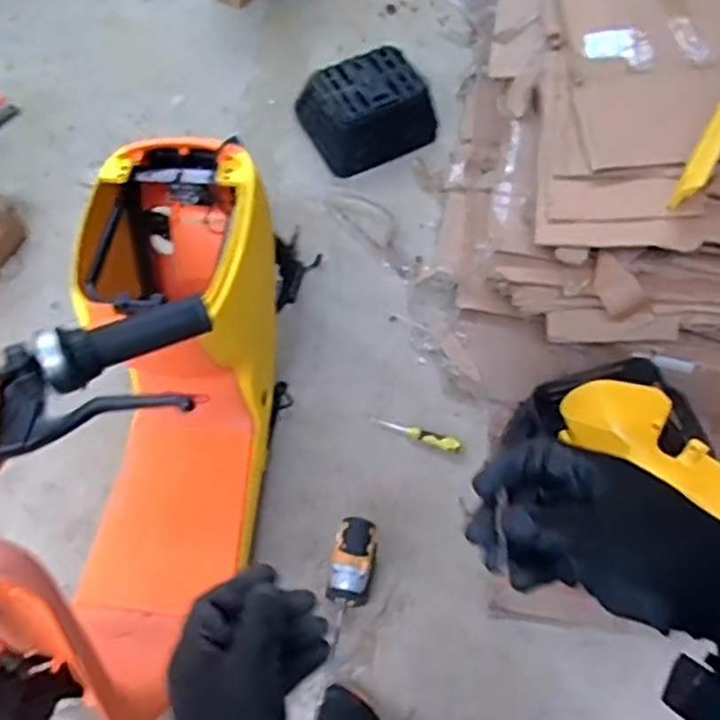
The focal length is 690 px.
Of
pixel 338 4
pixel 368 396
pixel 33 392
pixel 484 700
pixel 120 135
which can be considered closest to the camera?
pixel 33 392

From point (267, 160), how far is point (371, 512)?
94.4cm

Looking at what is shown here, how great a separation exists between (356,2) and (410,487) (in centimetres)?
147.1

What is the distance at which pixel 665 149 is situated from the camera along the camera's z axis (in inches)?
57.91

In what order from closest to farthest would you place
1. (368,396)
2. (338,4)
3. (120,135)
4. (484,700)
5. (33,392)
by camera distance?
(33,392), (484,700), (368,396), (120,135), (338,4)

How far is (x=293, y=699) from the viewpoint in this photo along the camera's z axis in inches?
47.21

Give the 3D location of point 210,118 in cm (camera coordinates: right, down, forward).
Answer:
(-39.1, -63.2, 179.6)

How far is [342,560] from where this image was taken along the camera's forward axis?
1063 mm

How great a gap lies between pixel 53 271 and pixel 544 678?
1330 mm

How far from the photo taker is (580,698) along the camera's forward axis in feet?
3.798

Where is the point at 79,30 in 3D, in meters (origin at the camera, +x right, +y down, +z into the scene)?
(-0.812, -0.953, 1.987)

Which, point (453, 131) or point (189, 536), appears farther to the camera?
point (453, 131)

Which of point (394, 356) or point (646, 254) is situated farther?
point (394, 356)

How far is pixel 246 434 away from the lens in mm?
1234

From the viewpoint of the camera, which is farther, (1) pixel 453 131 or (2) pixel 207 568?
(1) pixel 453 131

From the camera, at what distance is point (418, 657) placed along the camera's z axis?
4.052 feet

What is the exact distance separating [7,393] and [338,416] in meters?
0.946

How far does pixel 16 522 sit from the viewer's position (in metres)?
1.310

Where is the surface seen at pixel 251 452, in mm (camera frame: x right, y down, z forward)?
(-197, 168, 1246)

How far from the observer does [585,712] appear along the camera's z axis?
1.153 meters

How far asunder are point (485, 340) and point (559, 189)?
370mm

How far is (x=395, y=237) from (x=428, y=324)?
0.833 ft

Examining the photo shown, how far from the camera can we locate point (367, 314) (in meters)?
1.573
